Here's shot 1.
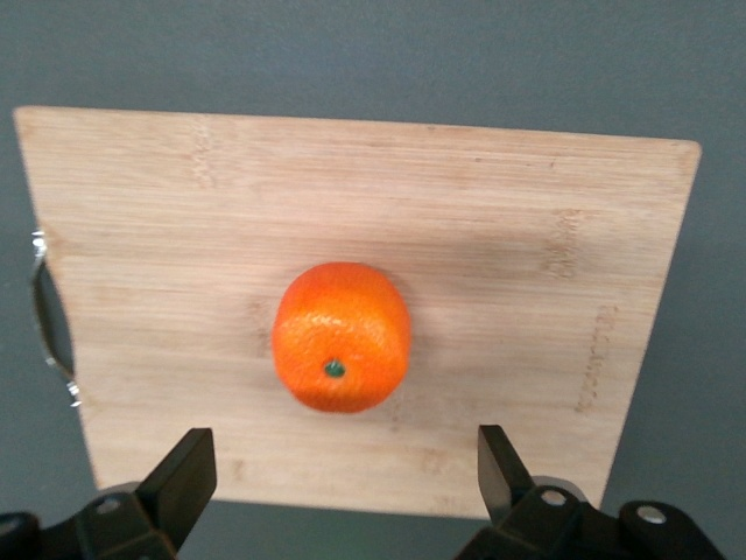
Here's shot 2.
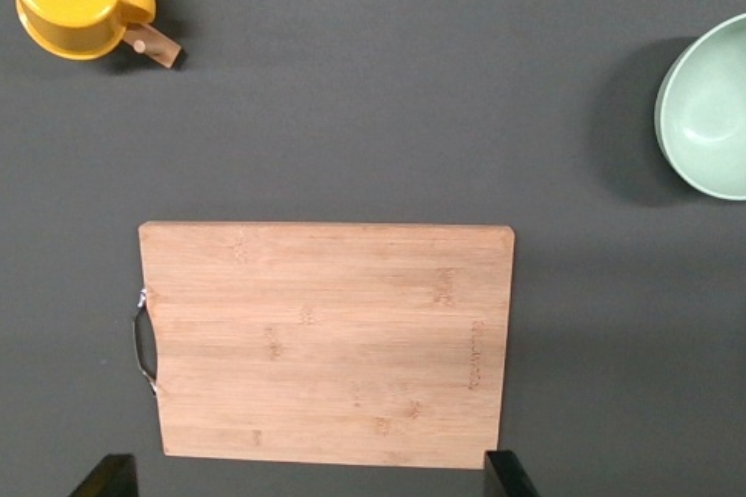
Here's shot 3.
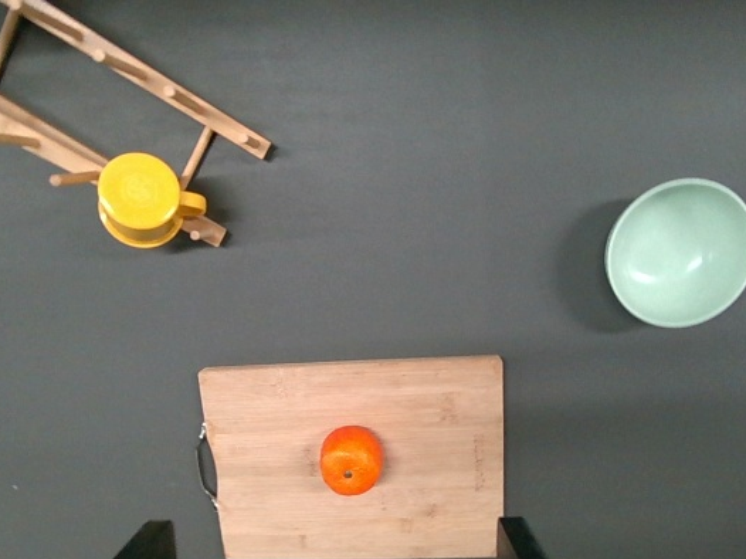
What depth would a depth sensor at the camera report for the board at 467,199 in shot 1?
8.8 inches, roughly.
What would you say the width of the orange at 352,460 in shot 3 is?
The orange at 352,460 in shot 3: about 2.7 inches.
